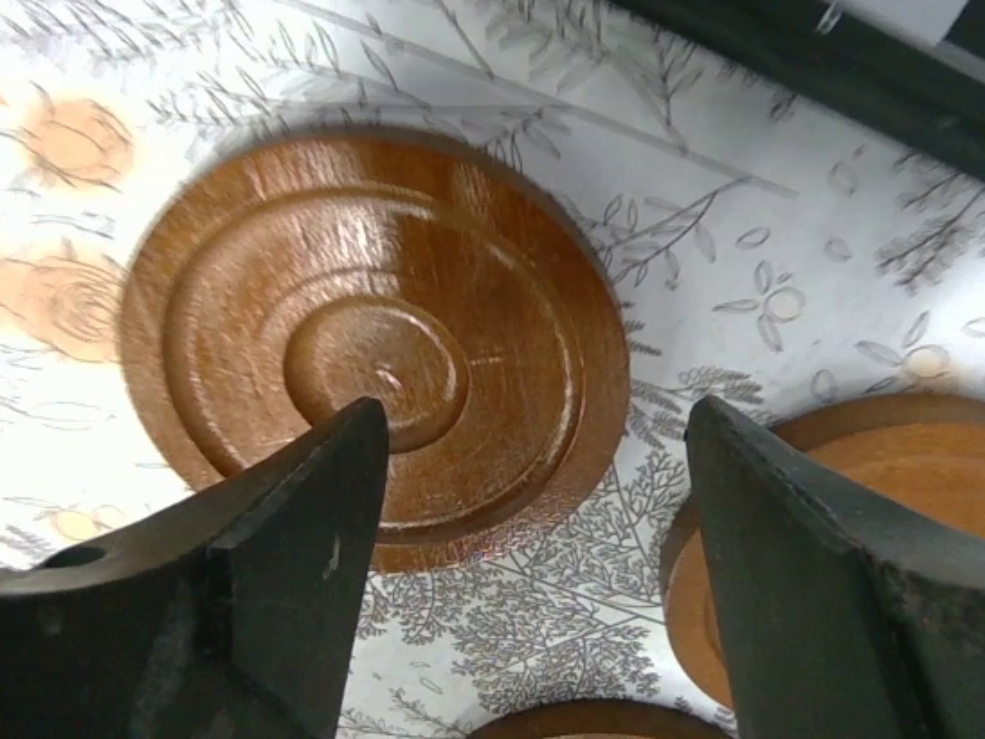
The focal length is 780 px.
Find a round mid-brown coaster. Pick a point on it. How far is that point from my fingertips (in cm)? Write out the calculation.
Where the fingertips would meet: pixel (536, 411), depth ≈ 14.9 cm
Round mid-brown coaster: pixel (361, 265), depth ≈ 16.0 cm
Forward = object depth − fingertip depth = 16.0 − 14.9 = 1.1 cm
Right of the fingertips ≈ -3.6 cm
Down from the fingertips ≈ -2.8 cm
Total distance = √(forward² + right² + down²) = √(1.1² + (-3.6)² + (-2.8)²) = 4.7 cm
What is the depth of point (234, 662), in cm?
7.7
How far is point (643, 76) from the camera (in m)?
0.147
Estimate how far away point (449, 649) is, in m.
0.224
